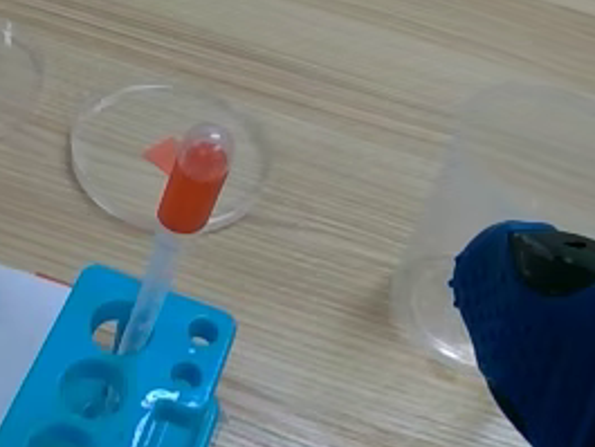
Is point column 461, row 5 further away from the camera than point column 317, row 117? Reply YES or NO.
YES
Is point column 214, row 84 less than 30cm from the camera? Reply YES or NO.
NO
Which one is closer up, point column 187, row 178 or point column 569, row 299?
Point column 569, row 299
how far is it point column 214, row 84 to point column 416, row 144
10.5cm
